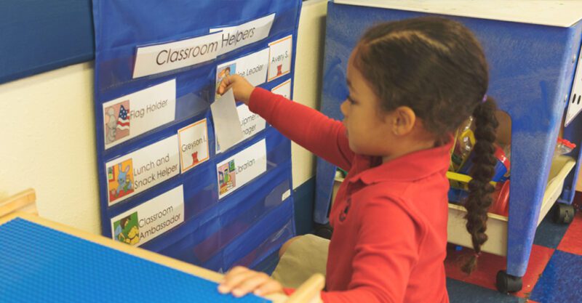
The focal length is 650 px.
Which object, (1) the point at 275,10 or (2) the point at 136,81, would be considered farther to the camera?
(1) the point at 275,10

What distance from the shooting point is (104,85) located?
111cm

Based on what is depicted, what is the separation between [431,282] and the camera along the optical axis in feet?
3.44

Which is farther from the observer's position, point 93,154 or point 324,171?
point 324,171

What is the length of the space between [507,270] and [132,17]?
1.26 meters

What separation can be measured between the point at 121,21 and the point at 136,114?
18cm

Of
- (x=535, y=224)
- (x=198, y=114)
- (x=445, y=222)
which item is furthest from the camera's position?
(x=535, y=224)

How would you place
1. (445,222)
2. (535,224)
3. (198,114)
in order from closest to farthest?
(445,222) < (198,114) < (535,224)

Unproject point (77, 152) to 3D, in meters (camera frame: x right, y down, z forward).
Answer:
(-0.37, 0.00, 1.13)

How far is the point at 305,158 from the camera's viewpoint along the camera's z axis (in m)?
1.94

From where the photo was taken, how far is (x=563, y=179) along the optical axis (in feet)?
6.98

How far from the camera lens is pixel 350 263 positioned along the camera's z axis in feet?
3.30

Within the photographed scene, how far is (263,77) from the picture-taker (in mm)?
1569

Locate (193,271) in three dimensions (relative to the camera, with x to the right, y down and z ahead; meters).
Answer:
(-0.12, 0.15, 0.79)

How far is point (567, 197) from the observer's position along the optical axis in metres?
2.33

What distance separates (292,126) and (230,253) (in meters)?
0.43

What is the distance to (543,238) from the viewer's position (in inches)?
86.8

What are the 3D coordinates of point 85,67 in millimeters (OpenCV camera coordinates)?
(-345, -142, 1097)

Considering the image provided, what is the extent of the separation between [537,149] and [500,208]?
0.25m

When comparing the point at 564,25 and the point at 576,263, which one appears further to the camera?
the point at 576,263

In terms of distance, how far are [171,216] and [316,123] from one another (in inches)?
14.3

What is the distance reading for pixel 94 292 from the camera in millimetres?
739

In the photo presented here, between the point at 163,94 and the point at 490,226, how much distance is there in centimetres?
101
